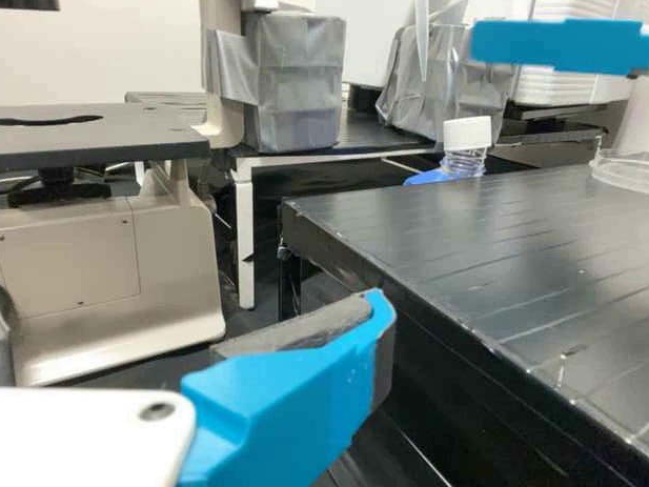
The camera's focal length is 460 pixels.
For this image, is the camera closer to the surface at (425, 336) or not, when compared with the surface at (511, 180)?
yes
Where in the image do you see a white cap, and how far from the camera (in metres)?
(467, 133), 0.381 metres
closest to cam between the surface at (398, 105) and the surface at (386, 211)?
Pretty sure it's the surface at (386, 211).
